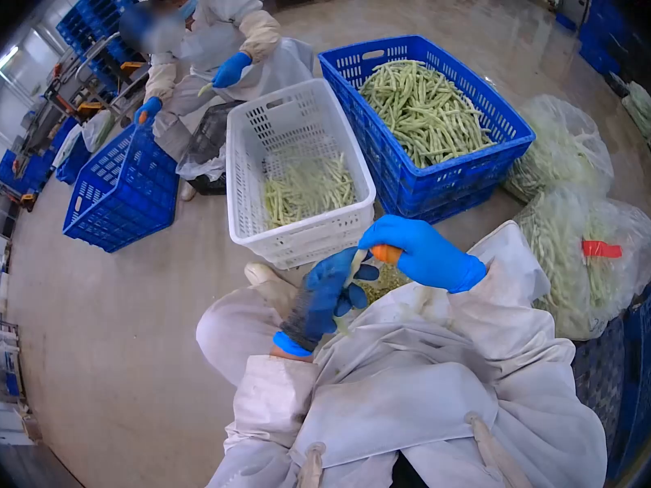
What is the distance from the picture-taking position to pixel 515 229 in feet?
1.264

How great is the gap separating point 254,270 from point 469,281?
30.31 inches

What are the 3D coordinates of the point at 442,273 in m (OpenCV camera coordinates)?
(0.136, 0.034, 0.269)

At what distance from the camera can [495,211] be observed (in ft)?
3.005

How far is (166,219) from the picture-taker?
1144 mm

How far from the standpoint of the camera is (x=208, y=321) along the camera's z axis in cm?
46.0

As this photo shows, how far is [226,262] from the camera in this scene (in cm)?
99.0

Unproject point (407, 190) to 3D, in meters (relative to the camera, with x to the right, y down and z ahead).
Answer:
(0.213, -0.140, 0.621)

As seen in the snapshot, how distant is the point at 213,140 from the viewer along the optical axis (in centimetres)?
114.1

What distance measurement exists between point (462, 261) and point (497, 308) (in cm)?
7.1

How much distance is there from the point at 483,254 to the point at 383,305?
12.20 inches

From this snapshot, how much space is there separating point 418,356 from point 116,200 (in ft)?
4.340

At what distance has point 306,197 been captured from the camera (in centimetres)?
101.2

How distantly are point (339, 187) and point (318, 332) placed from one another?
2.406 ft

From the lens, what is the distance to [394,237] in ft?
0.933

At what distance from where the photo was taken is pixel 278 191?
1006 mm

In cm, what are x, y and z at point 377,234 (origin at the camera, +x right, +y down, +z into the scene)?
(6.3, -1.2, 30.4)
